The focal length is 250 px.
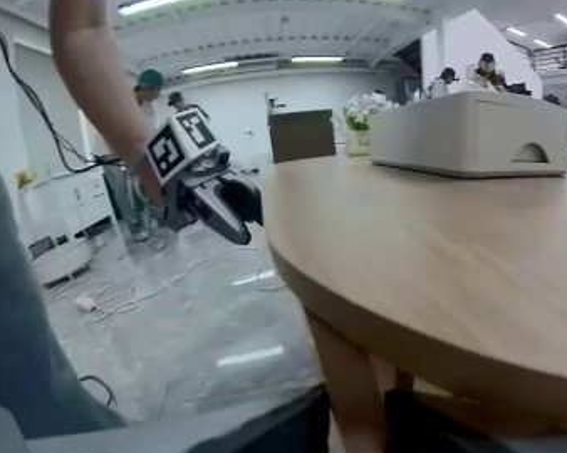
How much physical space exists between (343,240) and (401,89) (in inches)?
251.75

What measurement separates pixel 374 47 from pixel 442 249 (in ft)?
21.685

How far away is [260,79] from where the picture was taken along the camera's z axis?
5.918 meters

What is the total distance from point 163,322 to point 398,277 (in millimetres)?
1038

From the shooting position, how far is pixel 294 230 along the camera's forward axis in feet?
0.442

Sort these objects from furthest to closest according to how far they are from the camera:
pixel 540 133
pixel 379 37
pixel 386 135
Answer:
pixel 379 37, pixel 386 135, pixel 540 133

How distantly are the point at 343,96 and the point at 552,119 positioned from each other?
21.186 ft

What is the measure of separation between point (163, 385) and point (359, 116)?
0.937 meters

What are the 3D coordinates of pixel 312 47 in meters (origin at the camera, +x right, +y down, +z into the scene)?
(0.461, -4.027, 5.244)

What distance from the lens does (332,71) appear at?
5690 mm

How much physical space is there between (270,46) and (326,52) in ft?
4.214

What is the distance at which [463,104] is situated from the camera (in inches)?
7.65

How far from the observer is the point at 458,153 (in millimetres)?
211

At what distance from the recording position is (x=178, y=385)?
612 mm

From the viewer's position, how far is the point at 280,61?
5.723 metres

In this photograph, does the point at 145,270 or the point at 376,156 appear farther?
the point at 145,270

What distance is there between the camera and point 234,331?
0.793 meters

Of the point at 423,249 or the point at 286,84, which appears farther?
the point at 286,84

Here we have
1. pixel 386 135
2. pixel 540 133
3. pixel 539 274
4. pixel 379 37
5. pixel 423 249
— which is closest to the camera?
pixel 539 274

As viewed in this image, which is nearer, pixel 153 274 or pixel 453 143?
pixel 453 143

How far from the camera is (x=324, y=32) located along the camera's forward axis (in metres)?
4.592

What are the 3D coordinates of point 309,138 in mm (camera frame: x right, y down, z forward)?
(181, -680, 1939)

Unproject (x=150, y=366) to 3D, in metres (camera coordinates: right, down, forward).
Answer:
(-0.430, 0.407, 0.702)
